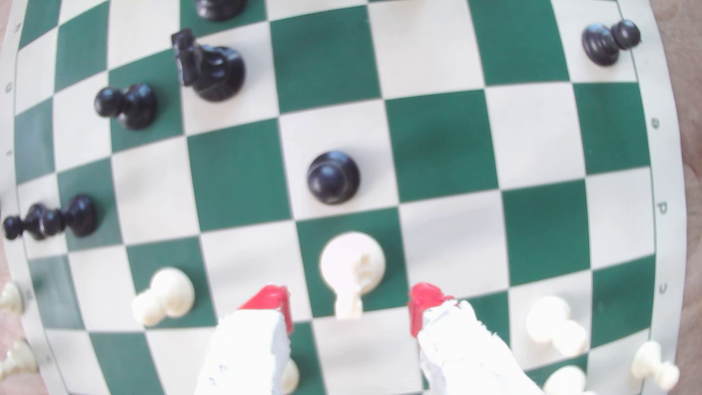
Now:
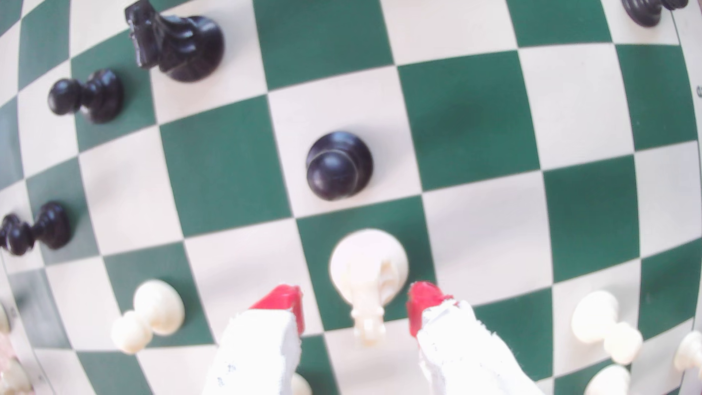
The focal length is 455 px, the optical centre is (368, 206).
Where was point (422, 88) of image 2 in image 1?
[404, 118]
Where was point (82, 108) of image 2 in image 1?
[121, 114]
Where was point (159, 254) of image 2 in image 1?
[177, 245]
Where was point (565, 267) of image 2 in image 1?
[521, 273]
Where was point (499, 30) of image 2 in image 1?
[470, 71]
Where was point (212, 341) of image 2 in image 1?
[215, 324]
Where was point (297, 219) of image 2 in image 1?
[297, 222]
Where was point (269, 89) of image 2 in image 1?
[280, 113]
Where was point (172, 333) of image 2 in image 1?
[182, 315]
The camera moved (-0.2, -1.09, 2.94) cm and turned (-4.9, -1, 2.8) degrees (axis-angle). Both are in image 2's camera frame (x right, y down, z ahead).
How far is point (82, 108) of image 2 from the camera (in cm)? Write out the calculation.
In image 1: (121, 114)
Lens distortion: too large to triangulate
Depth ≈ 11.0 cm
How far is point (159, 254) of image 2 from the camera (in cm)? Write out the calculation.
In image 1: (177, 245)
Lens distortion: too large to triangulate
Depth ≈ 13.2 cm
